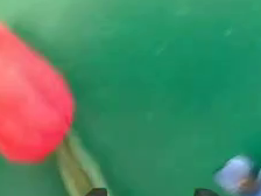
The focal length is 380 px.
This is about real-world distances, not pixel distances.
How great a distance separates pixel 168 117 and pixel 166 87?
14mm

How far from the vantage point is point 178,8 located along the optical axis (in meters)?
0.16

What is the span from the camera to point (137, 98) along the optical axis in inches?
6.73

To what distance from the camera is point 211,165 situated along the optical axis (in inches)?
7.22

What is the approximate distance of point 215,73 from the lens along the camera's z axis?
0.559 feet

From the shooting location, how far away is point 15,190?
0.18 meters

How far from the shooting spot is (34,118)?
0.14 meters

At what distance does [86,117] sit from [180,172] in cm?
5.3

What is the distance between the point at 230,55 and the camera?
0.17 m

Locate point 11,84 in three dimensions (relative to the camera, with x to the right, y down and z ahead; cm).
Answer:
(-4.3, -0.5, 13.2)

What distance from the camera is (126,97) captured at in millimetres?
171

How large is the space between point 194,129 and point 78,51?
0.06 metres

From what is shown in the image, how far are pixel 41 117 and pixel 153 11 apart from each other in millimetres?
65

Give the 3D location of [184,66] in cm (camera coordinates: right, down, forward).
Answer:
(2.3, -1.4, 16.9)

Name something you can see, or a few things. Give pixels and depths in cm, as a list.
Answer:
- red tulip [9, 91]: 13.3 cm
